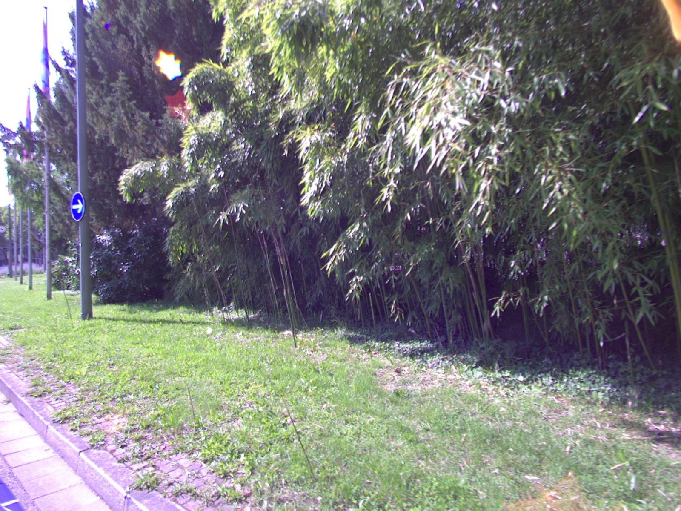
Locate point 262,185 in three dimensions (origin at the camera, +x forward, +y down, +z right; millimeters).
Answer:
(6936, -1132, -1290)

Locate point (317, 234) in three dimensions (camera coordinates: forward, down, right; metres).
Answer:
(6.92, -0.33, -0.39)

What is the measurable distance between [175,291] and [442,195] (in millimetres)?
9424

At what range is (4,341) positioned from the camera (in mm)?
6908

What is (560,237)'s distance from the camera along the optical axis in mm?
4376

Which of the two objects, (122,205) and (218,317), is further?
(122,205)

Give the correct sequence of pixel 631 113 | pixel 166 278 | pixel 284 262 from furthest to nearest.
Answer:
pixel 166 278 > pixel 284 262 > pixel 631 113

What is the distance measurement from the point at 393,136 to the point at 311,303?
16.7 feet

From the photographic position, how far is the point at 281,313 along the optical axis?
305 inches

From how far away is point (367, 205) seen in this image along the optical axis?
5.29 meters

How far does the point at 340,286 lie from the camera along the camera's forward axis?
7.78 metres

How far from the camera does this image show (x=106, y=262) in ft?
37.7

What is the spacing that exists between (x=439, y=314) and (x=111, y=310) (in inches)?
327

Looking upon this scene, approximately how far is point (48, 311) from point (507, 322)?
35.5 ft

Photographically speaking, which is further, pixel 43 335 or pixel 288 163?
pixel 43 335

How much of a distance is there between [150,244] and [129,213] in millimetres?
1090

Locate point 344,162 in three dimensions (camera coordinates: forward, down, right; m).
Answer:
(5.07, -1.07, 0.05)

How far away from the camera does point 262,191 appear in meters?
7.56

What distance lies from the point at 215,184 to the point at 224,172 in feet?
2.35

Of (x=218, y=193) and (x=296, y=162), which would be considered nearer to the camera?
(x=296, y=162)

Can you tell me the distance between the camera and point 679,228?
3249 millimetres

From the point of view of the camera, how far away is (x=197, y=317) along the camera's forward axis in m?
8.90

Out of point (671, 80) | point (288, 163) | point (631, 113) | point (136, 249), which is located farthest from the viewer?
point (136, 249)
